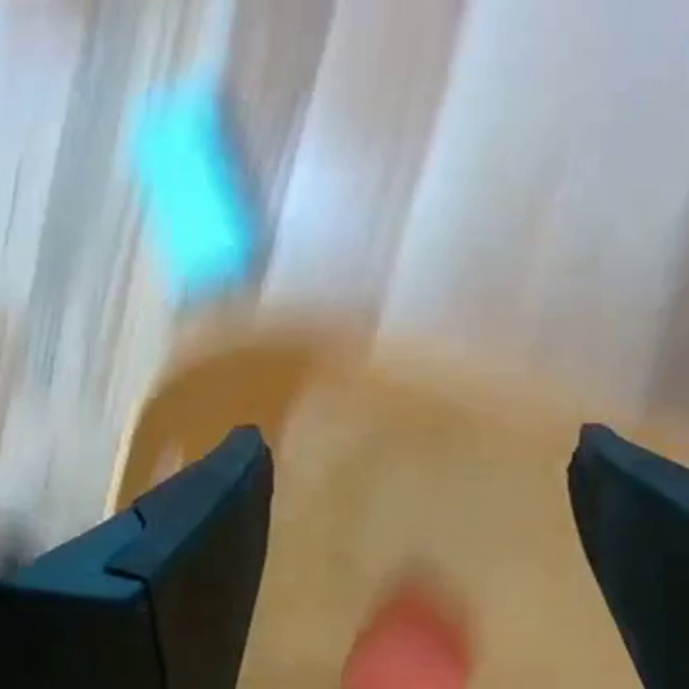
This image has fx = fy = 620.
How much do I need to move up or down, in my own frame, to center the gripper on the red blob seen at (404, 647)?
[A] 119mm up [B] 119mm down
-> [B] 119mm down
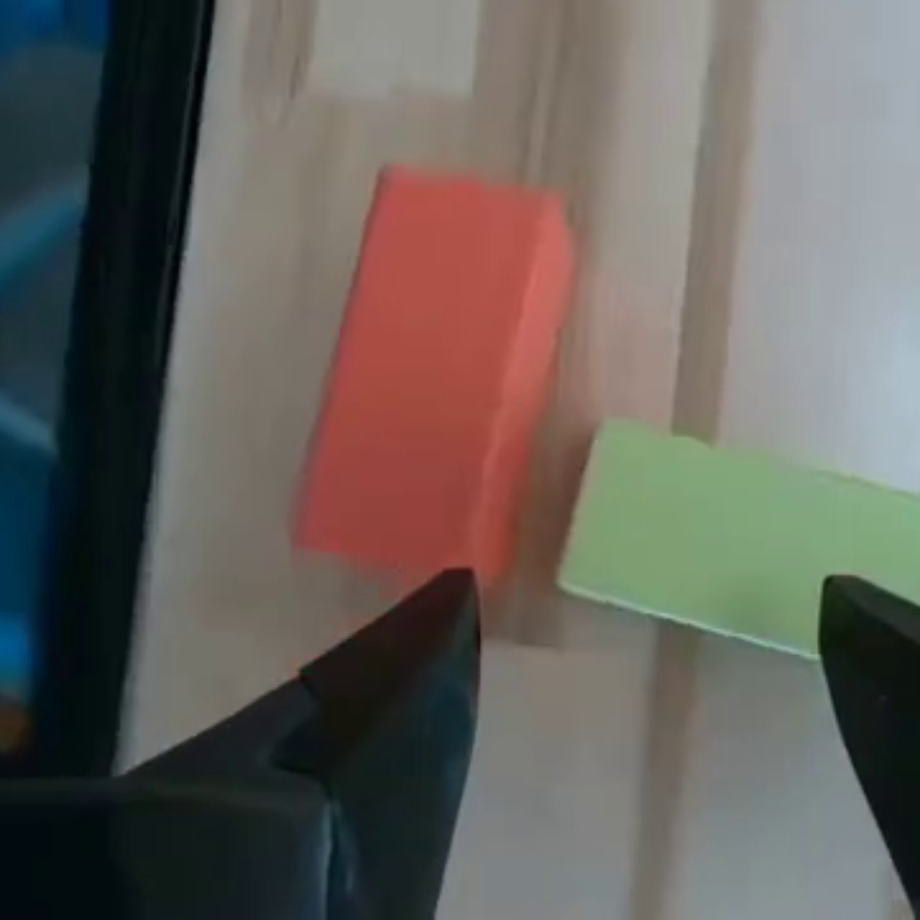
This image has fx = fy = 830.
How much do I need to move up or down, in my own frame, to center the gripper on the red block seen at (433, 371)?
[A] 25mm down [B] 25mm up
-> [B] 25mm up
